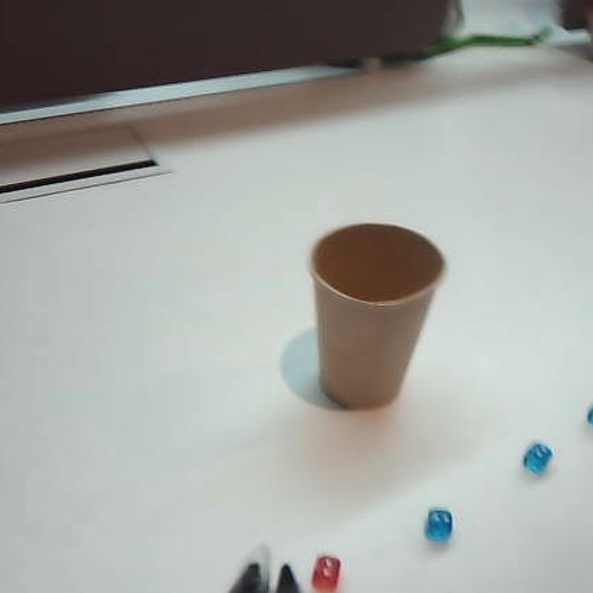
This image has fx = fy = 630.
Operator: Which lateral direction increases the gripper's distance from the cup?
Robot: left
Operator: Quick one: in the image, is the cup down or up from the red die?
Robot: up
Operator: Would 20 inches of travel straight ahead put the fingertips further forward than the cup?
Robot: Yes.
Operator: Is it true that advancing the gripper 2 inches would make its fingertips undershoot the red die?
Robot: Yes.
